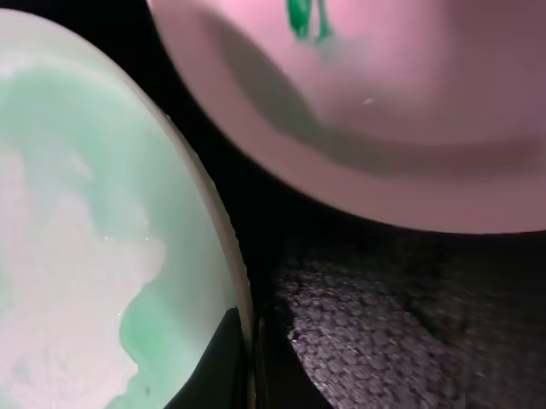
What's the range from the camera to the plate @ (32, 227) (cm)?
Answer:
~12.9 cm.
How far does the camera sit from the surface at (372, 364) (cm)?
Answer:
~13.3 cm.
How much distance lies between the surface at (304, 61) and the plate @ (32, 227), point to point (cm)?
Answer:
~11.4 cm.
